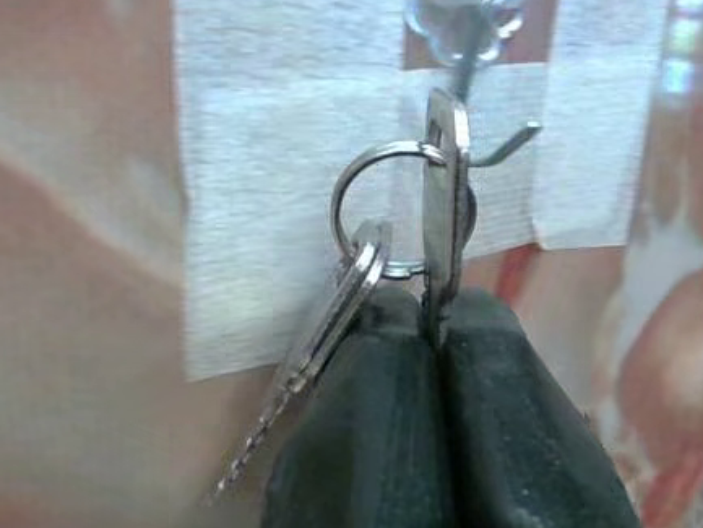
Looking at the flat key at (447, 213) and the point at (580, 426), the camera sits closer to the point at (580, 426).
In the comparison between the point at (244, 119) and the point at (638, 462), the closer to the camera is the point at (244, 119).
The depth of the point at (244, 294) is 0.10 metres.
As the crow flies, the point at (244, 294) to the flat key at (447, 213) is 0.03 metres.
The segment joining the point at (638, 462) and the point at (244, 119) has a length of 0.16 metres.
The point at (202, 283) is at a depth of 0.09 metres.
